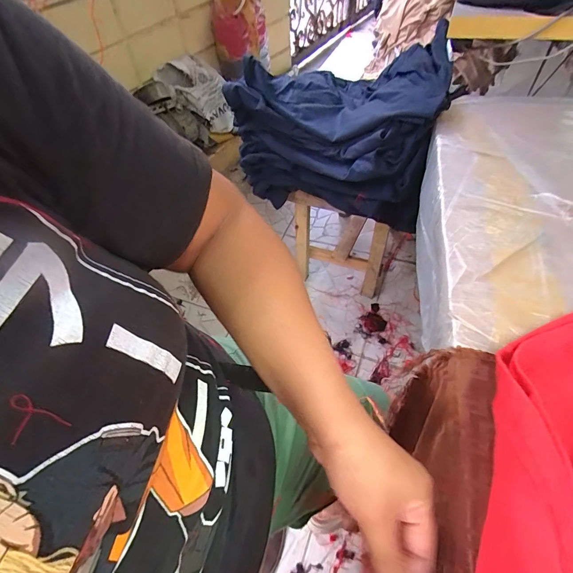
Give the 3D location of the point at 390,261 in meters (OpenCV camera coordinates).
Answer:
(0.390, -0.092, 1.272)

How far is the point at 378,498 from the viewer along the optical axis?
21.6 cm

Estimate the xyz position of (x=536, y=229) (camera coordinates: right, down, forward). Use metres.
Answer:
(0.301, -0.069, 0.410)

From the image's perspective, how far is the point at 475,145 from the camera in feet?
1.786

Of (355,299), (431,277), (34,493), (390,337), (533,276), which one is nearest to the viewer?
(34,493)

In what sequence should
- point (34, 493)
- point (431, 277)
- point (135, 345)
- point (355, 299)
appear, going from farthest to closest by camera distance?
point (355, 299)
point (431, 277)
point (135, 345)
point (34, 493)

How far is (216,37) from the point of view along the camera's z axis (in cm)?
157.4

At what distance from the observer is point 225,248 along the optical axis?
264mm

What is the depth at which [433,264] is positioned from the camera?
55.9cm

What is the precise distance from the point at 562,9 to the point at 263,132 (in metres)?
0.597

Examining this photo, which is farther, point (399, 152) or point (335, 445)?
point (399, 152)

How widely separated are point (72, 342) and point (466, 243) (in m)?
0.401

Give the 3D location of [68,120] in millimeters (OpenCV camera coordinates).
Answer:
(-98, -75, 153)

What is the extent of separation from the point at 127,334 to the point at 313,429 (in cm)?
14.3

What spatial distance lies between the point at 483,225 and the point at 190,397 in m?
0.391

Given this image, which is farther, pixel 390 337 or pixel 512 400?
pixel 390 337

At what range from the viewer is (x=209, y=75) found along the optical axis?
135.0cm

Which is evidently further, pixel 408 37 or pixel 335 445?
pixel 408 37

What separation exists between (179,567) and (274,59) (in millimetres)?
2388

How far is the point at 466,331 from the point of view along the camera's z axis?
0.322m

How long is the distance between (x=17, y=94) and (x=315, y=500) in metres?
0.471

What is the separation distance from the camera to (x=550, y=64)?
991 mm

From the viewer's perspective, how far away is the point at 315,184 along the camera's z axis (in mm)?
765
